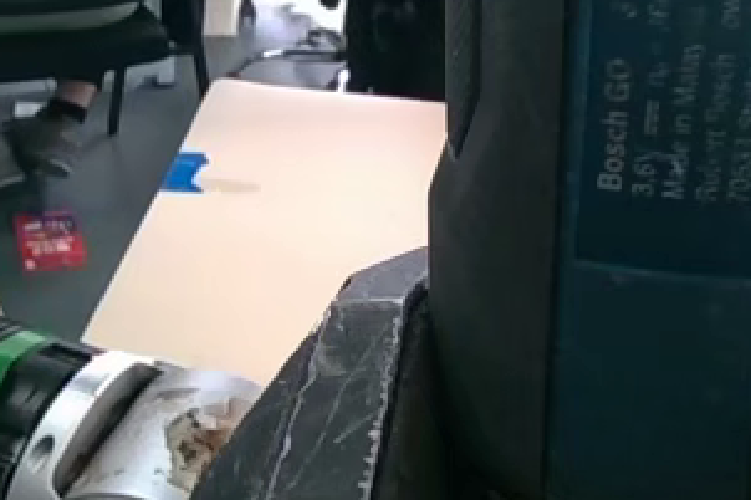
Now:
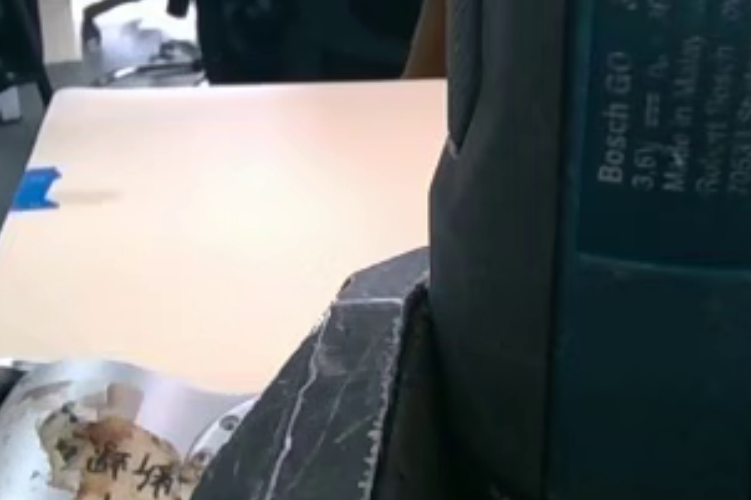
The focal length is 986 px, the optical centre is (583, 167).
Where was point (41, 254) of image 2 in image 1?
[182, 237]
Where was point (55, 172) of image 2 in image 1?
[204, 158]
